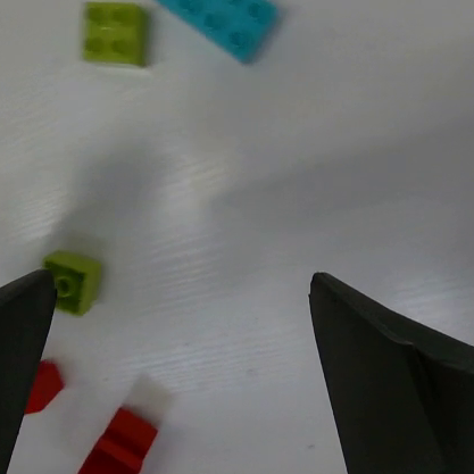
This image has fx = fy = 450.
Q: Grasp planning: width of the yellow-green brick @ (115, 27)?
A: Measured across, the yellow-green brick @ (115, 27) comes to 3.5 centimeters.
